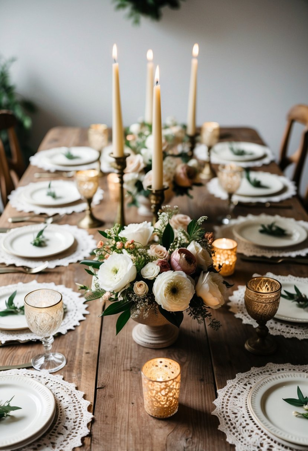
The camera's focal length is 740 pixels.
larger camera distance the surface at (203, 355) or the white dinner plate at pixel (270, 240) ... The white dinner plate at pixel (270, 240)
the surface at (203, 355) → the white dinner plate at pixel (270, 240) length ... 0.59m
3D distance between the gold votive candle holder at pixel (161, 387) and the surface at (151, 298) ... 0.20m
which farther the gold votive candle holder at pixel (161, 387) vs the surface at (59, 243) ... The surface at (59, 243)
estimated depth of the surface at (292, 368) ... 1.60m
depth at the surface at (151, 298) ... 1.57m
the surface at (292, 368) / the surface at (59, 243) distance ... 0.81m
